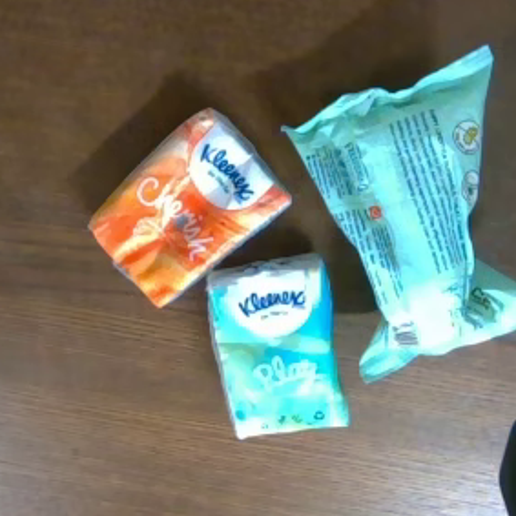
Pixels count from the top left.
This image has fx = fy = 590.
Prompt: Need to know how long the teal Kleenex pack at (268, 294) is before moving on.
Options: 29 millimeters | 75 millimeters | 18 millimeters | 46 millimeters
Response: 75 millimeters

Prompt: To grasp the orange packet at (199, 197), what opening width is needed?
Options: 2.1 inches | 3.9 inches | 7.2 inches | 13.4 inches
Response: 2.1 inches

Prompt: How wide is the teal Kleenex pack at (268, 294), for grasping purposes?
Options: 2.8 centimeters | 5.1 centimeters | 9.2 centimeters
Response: 5.1 centimeters

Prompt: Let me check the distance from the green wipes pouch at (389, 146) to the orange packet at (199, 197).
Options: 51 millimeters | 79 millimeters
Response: 79 millimeters

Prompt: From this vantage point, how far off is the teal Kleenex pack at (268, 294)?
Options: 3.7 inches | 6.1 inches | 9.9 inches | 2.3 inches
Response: 9.9 inches

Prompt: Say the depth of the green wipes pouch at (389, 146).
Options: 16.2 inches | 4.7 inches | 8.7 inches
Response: 8.7 inches

